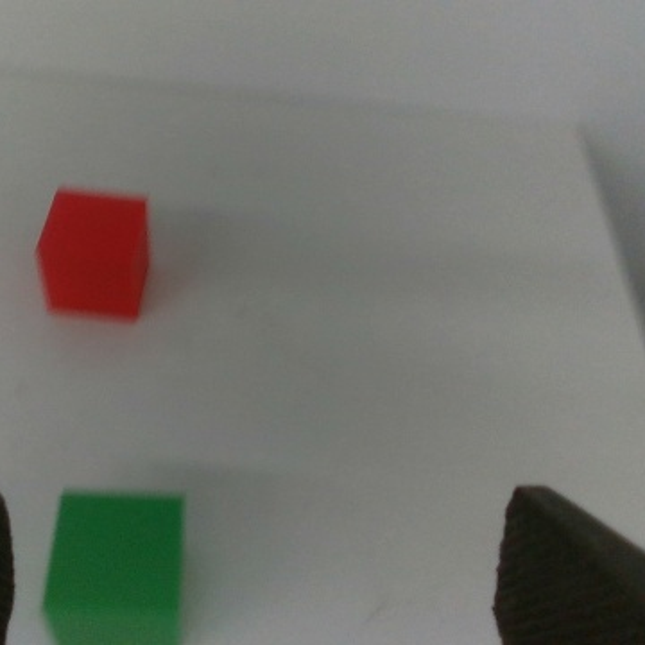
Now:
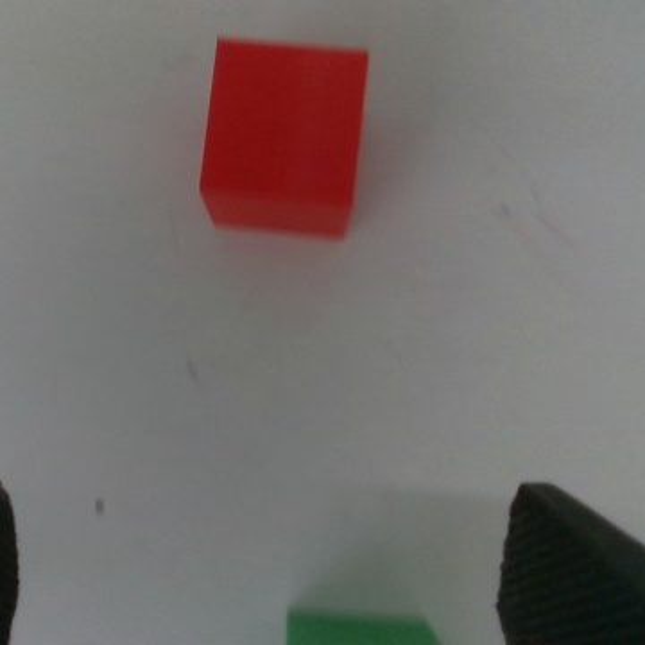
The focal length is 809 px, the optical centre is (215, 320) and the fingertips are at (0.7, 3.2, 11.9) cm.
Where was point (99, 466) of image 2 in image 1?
out of view
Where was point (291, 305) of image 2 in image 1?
[96, 355]
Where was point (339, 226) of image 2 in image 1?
[133, 311]
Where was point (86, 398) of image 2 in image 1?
out of view
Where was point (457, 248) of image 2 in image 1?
[213, 327]
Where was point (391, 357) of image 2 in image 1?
[166, 385]
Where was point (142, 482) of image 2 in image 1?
out of view
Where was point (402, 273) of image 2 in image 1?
[174, 341]
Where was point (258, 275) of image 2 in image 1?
[75, 336]
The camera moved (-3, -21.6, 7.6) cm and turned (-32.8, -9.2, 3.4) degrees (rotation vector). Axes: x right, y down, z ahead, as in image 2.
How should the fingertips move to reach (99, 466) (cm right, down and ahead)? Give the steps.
Same point in image 1: out of view, so can't triangulate
Depth: about 30.6 cm
Right of the camera = (x - centre x) * depth / focal length = (99 - 215) * 30.6 / 809 = -4.4 cm
Down from the camera = (y - centre y) * depth / focal length = (466 - 320) * 30.6 / 809 = 5.5 cm
From the fingertips = (right, down, depth) - fingertips = (-4.4, 5.5, 30.6) - (0.7, 3.2, 11.9) = (-5.1, 2.3, 18.7) cm
Between the fingers? no
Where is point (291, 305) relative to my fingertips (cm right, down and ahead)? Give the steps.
Same point in image 1: (96, 355)
Lens distortion: small
Corrected for the turn = (96, 355) rotated by (32.8, 9.2, -3.4) degrees = (209, -147)
Disparity in y = -147 - 305 = -452 px
Pixels from centre = -147 - 320 = -467 px
Depth = (focal length * move down - pixels from centre * move ahead) / disparity = (809 * (-21.6) - (-467) * 7.6) / (-452) = (-17474.4 - (-3549.2)) / (-452) = -13925.2 / (-452) = 30.8 cm
Right of the camera = (x - centre x) * depth / focal length = (291 - 215) * 30.8 / 809 = 2.9 cm
Down from the camera = (y - centre y) * depth / focal length = (305 - 320) * 30.8 / 809 = -0.6 cm
From the fingertips = (right, down, depth) - fingertips = (2.9, -0.6, 30.8) - (0.7, 3.2, 11.9) = (2.2, -3.8, 18.9) cm
Between the fingers? no
